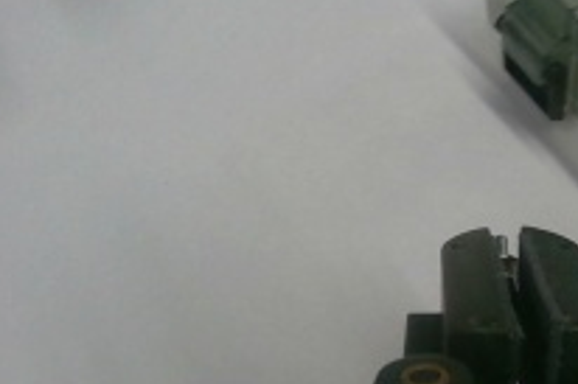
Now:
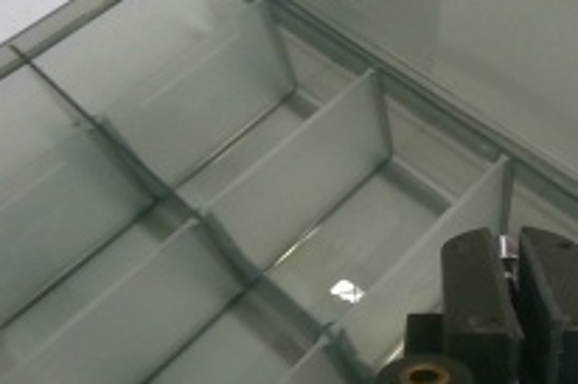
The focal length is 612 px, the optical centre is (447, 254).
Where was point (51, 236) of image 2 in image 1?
out of view
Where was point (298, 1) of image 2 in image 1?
out of view
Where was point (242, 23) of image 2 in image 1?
out of view
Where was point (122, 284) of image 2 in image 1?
out of view
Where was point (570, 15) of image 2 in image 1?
out of view
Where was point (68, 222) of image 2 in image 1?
out of view
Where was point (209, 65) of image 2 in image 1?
out of view
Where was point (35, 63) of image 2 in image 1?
out of view
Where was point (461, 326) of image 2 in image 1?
on the gripper
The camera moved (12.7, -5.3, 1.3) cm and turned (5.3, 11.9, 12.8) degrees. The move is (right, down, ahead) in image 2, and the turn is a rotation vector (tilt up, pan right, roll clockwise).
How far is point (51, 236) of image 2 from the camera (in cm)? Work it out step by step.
In image 1: out of view, so can't triangulate
Depth ≈ 18.0 cm
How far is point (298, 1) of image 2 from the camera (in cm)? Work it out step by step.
In image 1: out of view, so can't triangulate
Depth ≈ 19.2 cm
